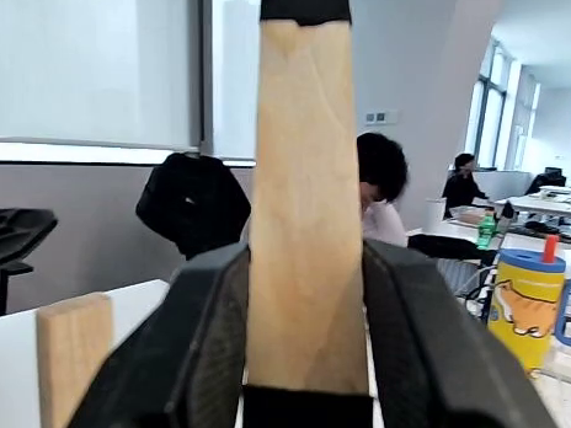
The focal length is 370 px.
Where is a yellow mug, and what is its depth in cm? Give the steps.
Pixel: (532, 289)
Edges: (536, 368), (553, 260)
Span in the image = sqrt((553 - 536)**2 + (368 - 260)**2) = 109 px
Actual span ~ 15.9 cm
Depth = focal length * actual span / span in the image = 370 * 15.9 / 109 = 54.0 cm
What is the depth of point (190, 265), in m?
0.078
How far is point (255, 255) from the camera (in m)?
0.090
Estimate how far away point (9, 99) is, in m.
1.516
